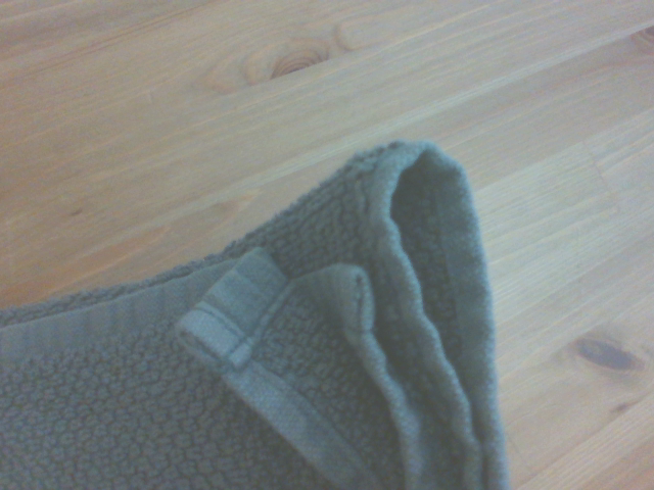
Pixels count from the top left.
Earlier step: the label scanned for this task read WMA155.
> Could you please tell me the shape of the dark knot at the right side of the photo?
Roughly oval
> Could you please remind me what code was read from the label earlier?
WMA155
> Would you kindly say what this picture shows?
It shows a folded, textured grey-green cloth lying on a light wooden surface.
> Estimate the camera's range to point (170, 254). Give it in centimetres.
27.5cm
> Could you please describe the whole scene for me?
A grey-green cloth with a bumpy weave and stitched hems lies folded on a pale wooden surface. The wood has visible grain and a few darker knots. The image is slightly hazy, and no other objects are apparent.
